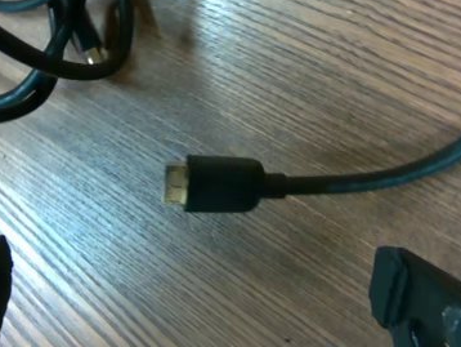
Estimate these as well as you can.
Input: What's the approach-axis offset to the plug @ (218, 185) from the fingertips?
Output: 2.5 centimetres.
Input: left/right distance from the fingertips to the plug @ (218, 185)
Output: 0.6 centimetres to the right.
